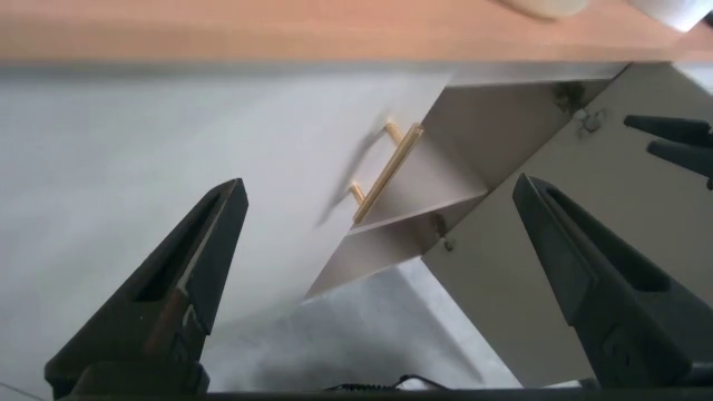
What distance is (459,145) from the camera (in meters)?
0.816

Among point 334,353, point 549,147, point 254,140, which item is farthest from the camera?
point 334,353

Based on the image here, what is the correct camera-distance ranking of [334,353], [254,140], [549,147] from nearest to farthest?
1. [254,140]
2. [549,147]
3. [334,353]

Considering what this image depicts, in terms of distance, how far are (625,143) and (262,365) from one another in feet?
2.666

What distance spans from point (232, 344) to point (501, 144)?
2.347ft

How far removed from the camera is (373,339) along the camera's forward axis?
950 millimetres

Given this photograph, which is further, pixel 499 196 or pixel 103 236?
pixel 499 196

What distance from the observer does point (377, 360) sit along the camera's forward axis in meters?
0.927

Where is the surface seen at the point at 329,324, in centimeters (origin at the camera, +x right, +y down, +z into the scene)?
(-6.7, 30.1, 92.0)

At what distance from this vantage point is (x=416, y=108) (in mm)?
327

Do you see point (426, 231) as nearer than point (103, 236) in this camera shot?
No

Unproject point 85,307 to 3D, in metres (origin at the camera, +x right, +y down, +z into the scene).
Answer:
(-0.260, 0.099, 0.347)

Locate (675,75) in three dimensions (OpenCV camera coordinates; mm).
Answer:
(427, -174, 482)

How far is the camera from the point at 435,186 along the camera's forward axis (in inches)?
28.78

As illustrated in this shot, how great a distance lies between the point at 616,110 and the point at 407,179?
13.71 inches

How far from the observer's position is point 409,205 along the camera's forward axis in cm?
67.3

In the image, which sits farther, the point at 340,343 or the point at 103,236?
the point at 340,343

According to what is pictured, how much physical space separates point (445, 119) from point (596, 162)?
1.076ft

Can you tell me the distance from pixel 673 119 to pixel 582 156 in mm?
210

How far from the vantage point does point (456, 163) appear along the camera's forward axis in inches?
31.25

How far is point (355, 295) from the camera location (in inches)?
38.87

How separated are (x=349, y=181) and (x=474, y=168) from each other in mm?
495

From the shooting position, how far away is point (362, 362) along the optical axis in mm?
909
